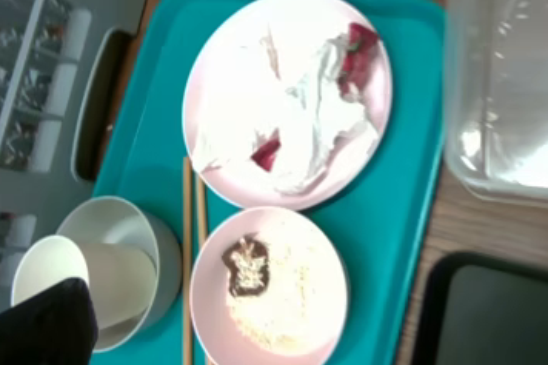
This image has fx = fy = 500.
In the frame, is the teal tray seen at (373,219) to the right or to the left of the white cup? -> right
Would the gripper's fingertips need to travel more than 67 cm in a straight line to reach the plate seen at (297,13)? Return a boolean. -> false
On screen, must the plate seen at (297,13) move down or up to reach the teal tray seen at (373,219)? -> down
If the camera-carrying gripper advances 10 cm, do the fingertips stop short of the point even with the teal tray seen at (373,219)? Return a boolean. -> true
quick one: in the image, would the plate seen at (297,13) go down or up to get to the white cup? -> down
